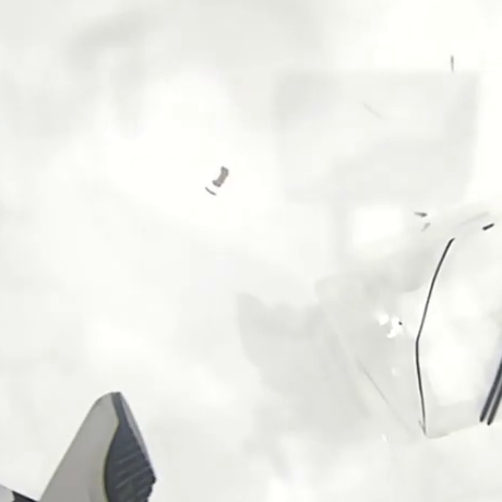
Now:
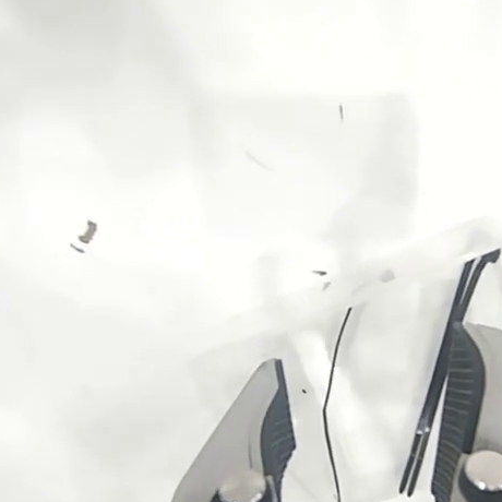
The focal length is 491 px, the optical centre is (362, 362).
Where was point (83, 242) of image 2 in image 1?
[216, 186]
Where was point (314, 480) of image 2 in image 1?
[403, 406]
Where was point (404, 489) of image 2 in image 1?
[484, 418]
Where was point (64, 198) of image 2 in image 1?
[203, 145]
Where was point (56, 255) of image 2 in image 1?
[192, 196]
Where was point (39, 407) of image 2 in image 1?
[169, 332]
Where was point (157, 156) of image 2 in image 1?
[284, 106]
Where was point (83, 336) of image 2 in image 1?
[210, 269]
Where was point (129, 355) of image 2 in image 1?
[247, 286]
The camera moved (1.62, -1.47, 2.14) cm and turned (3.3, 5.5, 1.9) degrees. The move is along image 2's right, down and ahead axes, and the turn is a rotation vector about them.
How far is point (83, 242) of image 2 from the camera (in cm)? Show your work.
Match in image 1: (216, 186)
Lens distortion: small
With the camera's turn undone = (216, 186) rotated by (-3.3, -5.5, -1.9) degrees = (161, 218)
Parallax in x = 161 - 83 = 78 px
Pixels from centre = 161 - 362 = -201 px
Depth = (focal length * move right - pixels from centre * move ahead) / parallax = (491 * 1.62 - (-201) * 2.14) / 78 = (795.42 - (-430.14)) / 78 = 1225.56 / 78 = 15.7 cm
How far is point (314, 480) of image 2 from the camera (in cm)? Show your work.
Match in image 1: (403, 406)
Lens distortion: small
With the camera's turn undone = (403, 406) rotated by (-3.3, -5.5, -1.9) degrees = (358, 434)
Parallax in y = 434 - 480 = -46 px
Pixels from centre = 434 - 362 = 72 px
Depth = (focal length * move down - pixels from centre * move ahead) / parallax = (491 * (-1.47) - 72 * 2.14) / (-46) = (-721.77 - 154.08) / (-46) = -875.85 / (-46) = 19.0 cm
